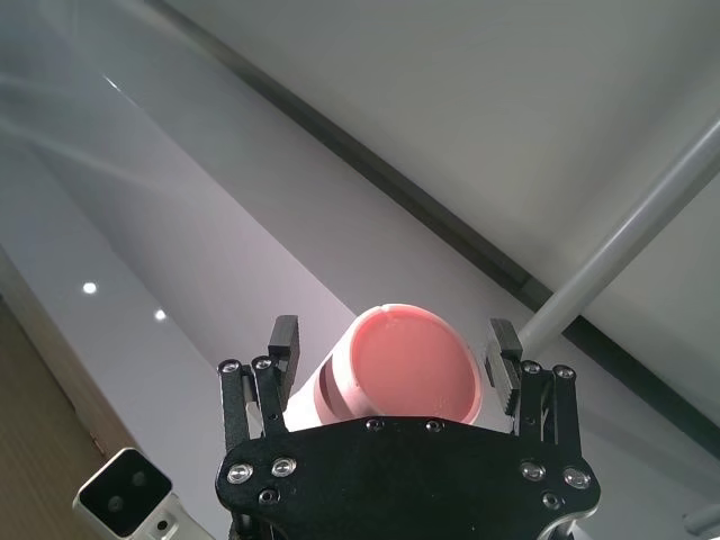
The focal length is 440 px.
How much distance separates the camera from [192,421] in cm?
106.6

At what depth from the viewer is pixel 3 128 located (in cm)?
159.7

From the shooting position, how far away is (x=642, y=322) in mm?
796

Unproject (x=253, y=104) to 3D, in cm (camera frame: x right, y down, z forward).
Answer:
(-28.9, -45.3, 117.1)

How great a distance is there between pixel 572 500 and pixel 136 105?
3.691 ft

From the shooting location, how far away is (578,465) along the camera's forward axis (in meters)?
0.114

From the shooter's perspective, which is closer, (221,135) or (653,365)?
(653,365)

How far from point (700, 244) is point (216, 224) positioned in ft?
2.879

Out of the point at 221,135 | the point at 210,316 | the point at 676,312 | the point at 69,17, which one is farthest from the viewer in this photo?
the point at 69,17

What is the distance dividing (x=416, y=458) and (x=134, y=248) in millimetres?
1344

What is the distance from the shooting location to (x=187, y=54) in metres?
1.255

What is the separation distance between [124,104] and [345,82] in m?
0.525

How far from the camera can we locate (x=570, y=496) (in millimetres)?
105

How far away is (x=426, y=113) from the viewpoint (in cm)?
92.7

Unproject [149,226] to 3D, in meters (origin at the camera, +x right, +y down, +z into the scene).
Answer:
(-0.558, -0.126, 1.152)

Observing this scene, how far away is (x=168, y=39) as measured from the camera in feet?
4.216

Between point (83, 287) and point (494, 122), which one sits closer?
point (494, 122)

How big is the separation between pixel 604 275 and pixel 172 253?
0.953 m

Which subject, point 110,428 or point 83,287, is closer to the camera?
point 110,428

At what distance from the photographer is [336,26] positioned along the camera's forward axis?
999 millimetres

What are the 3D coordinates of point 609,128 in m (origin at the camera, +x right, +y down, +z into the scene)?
(0.408, -0.242, 0.728)

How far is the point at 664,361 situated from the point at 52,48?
1705 mm

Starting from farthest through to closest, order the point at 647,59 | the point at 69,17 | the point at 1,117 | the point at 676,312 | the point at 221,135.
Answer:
the point at 1,117 → the point at 69,17 → the point at 221,135 → the point at 676,312 → the point at 647,59
